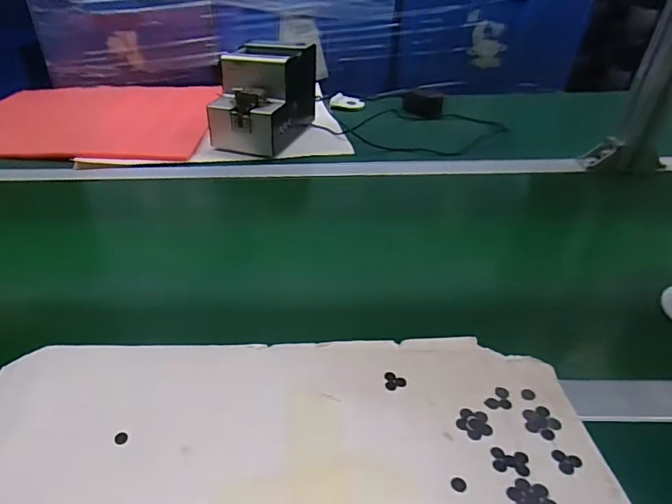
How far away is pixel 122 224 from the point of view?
1.24 m

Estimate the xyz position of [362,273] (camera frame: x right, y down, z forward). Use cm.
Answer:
(6.2, 5.7, 126.8)

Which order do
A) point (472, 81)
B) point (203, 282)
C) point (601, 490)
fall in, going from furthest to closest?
point (203, 282), point (472, 81), point (601, 490)

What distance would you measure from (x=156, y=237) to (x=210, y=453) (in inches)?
40.99

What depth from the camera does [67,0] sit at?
98.4 centimetres

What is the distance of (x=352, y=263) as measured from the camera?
127.5cm

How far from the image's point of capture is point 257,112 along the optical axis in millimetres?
757

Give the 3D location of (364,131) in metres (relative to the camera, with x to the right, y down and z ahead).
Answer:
(0.050, -0.240, 0.975)

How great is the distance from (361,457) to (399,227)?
902mm

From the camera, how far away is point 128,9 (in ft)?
3.25

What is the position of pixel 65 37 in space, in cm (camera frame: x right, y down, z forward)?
(-63.7, -50.7, 102.9)

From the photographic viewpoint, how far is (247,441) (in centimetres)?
36.4

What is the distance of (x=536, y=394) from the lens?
0.43 meters

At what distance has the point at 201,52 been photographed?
41.58 inches

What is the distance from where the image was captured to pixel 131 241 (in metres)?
1.26

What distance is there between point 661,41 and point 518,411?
1.960 feet

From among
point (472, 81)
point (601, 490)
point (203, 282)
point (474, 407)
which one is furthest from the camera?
point (203, 282)

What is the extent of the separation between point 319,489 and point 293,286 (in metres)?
0.97

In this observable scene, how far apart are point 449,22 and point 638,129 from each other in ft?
1.73

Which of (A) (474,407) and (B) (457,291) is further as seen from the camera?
(B) (457,291)

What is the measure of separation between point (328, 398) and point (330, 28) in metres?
0.94

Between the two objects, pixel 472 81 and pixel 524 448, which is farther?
pixel 472 81
